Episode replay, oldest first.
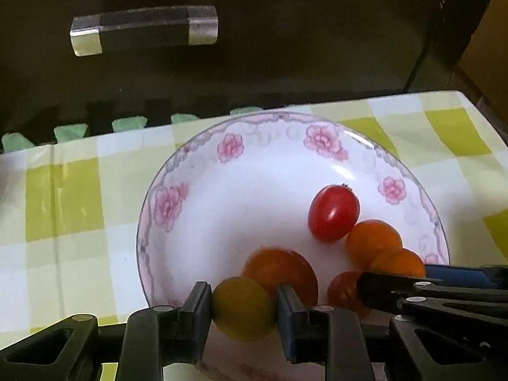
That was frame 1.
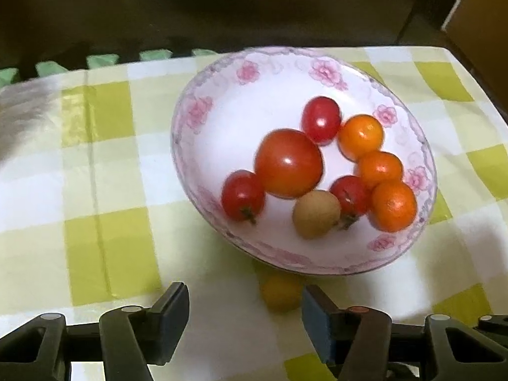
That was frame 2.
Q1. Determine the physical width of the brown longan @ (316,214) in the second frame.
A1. It's about 1.2 inches across.

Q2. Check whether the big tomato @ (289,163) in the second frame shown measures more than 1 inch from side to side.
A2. yep

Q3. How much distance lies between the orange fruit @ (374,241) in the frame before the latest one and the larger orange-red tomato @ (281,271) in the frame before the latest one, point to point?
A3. Just about 2.6 inches.

